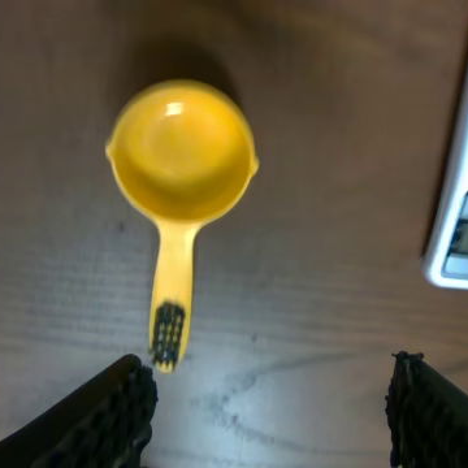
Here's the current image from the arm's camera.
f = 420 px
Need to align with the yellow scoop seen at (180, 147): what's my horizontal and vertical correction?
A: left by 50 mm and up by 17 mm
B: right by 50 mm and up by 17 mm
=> A
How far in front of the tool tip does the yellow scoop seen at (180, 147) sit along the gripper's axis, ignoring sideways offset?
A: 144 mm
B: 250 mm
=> A
